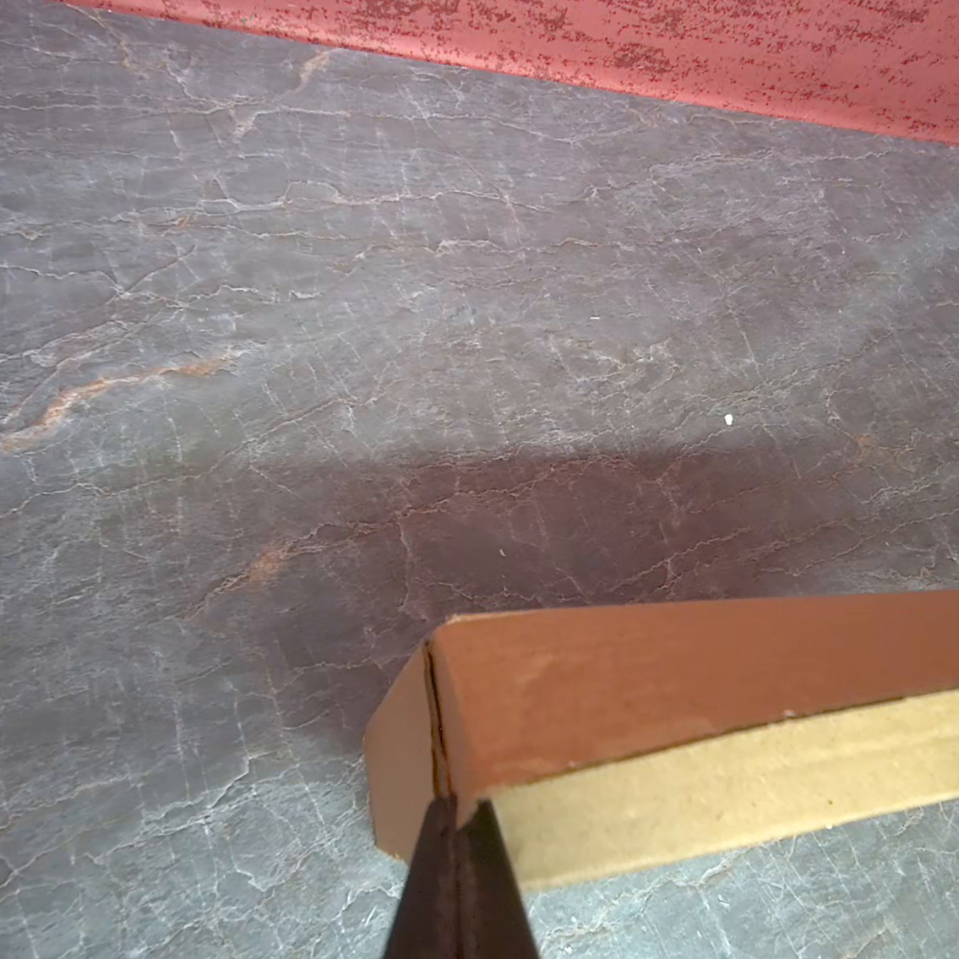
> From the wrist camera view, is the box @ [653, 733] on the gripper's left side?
no
